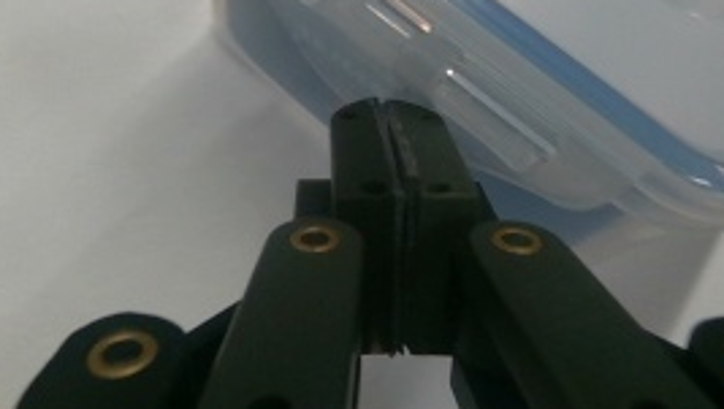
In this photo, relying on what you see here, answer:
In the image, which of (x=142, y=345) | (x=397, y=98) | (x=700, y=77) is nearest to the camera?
(x=142, y=345)

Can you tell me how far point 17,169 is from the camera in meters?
0.131

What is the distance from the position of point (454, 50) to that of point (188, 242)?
0.076 meters

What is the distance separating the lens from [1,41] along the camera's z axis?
5.59 inches

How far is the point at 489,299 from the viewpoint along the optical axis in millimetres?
71

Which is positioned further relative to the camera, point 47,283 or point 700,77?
point 700,77

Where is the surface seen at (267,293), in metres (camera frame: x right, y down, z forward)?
(-0.011, 0.010, 0.068)

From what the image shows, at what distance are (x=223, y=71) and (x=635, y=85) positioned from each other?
121 millimetres

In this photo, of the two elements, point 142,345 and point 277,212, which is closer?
point 142,345

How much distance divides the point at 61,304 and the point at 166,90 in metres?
0.057

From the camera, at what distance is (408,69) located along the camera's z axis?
0.334 ft

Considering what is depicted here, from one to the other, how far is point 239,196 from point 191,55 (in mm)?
42

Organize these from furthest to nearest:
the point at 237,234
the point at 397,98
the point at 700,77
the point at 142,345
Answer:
the point at 700,77, the point at 237,234, the point at 397,98, the point at 142,345

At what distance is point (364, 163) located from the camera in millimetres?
92

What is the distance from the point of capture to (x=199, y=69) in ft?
0.492

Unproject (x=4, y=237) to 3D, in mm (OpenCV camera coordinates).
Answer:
(-78, 7, 126)

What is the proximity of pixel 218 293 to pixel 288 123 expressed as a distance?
4.7 centimetres

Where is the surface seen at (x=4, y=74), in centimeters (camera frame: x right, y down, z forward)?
(-8.8, -3.2, 13.9)

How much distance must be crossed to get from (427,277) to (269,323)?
30 mm

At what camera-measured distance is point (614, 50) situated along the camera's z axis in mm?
180

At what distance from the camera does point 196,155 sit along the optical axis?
141 millimetres

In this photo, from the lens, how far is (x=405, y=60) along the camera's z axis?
0.100 m

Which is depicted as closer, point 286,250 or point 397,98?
point 286,250
